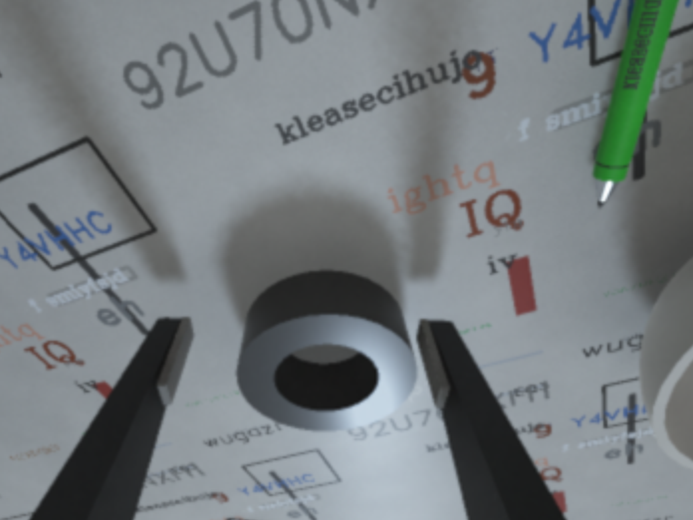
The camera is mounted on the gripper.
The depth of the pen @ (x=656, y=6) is 3.2 inches.
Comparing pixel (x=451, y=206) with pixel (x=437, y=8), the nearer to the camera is pixel (x=437, y=8).
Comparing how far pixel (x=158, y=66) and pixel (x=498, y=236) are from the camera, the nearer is pixel (x=158, y=66).
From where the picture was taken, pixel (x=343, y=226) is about 4.5 inches away.
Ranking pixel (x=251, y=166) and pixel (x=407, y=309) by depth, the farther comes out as pixel (x=407, y=309).
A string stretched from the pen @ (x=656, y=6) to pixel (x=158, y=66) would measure 4.1 inches.
